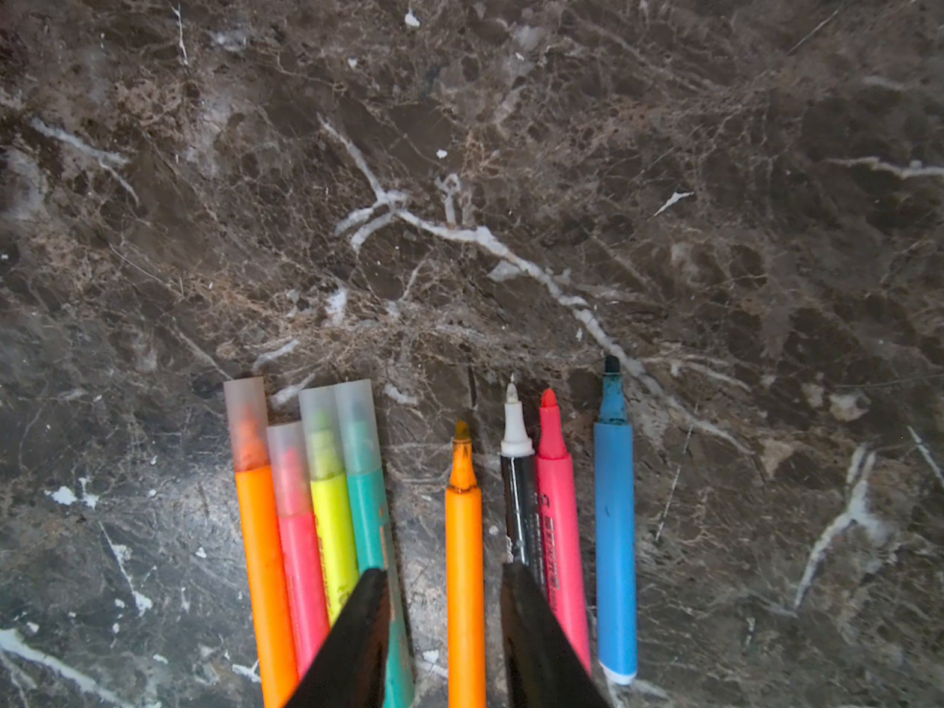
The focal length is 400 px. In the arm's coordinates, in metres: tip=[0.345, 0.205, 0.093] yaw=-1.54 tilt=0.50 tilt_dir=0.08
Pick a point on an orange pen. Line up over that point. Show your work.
Orange pen: at (464, 494)
Spot straight below the gripper: (450, 499)
Offset right in the image: about 0.005 m
Offset up in the image: about 0.002 m
Image right, in the arm's axes = (cos(yaw), sin(yaw)) = (cos(-1.54), sin(-1.54)) = (0.031, -1.000)
Image up, in the arm's axes = (-sin(yaw), cos(yaw)) = (1.000, 0.031)
Move = offset right * image right + offset up * image up = 0.005 * (0.031, -1.000) + 0.002 * (1.000, 0.031) = (0.002, -0.005) m
New position = tip + move = (0.345, 0.205) + (0.002, -0.005) = (0.347, 0.200) m
Distance to move = sqrt(0.002^2 + (-0.005)^2) = 0.005 m
Lined up before the move (within 0.02 m)? 0.005 < 0.02, so yes
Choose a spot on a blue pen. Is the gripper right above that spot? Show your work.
Blue pen: at (612, 429)
Spot straight below the gripper: (450, 499)
Offset right in the image: about 0.064 m
Offset up in the image: about 0.027 m
Image right, in the arm's axes = (cos(yaw), sin(yaw)) = (cos(-1.54), sin(-1.54)) = (0.031, -1.000)
Image up, in the arm's axes = (-sin(yaw), cos(yaw)) = (1.000, 0.031)
Move = offset right * image right + offset up * image up = 0.064 * (0.031, -1.000) + 0.027 * (1.000, 0.031) = (0.029, -0.063) m
New position = tip + move = (0.345, 0.205) + (0.029, -0.063) = (0.374, 0.142) m
Distance to move = sqrt(0.029^2 + (-0.063)^2) = 0.069 m
Lined up (within 0.02 m)? 0.069 >= 0.02, so no
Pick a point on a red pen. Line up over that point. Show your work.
Red pen: at (556, 464)
Spot straight below the gripper: (450, 499)
Offset right in the image: about 0.041 m
Offset up in the image: about 0.014 m
Image right, in the arm's axes = (cos(yaw), sin(yaw)) = (cos(-1.54), sin(-1.54)) = (0.031, -1.000)
Image up, in the arm's axes = (-sin(yaw), cos(yaw)) = (1.000, 0.031)
Move = offset right * image right + offset up * image up = 0.041 * (0.031, -1.000) + 0.014 * (1.000, 0.031) = (0.015, -0.041) m
New position = tip + move = (0.345, 0.205) + (0.015, -0.041) = (0.360, 0.164) m
Distance to move = sqrt(0.015^2 + (-0.041)^2) = 0.044 m
Lined up before the move (within 0.02 m)? 0.044 >= 0.02, so no
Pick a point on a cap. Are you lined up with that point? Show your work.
Cap: at (247, 416)
Spot straight below the gripper: (450, 499)
Offset right in the image: about -0.085 m
Offset up in the image: about 0.031 m
Image right, in the arm's axes = (cos(yaw), sin(yaw)) = (cos(-1.54), sin(-1.54)) = (0.031, -1.000)
Image up, in the arm's axes = (-sin(yaw), cos(yaw)) = (1.000, 0.031)
Move = offset right * image right + offset up * image up = -0.085 * (0.031, -1.000) + 0.031 * (1.000, 0.031) = (0.028, 0.086) m
New position = tip + move = (0.345, 0.205) + (0.028, 0.086) = (0.373, 0.291) m
Distance to move = sqrt(0.028^2 + 0.086^2) = 0.090 m
Lined up (within 0.02 m)? 0.090 >= 0.02, so no
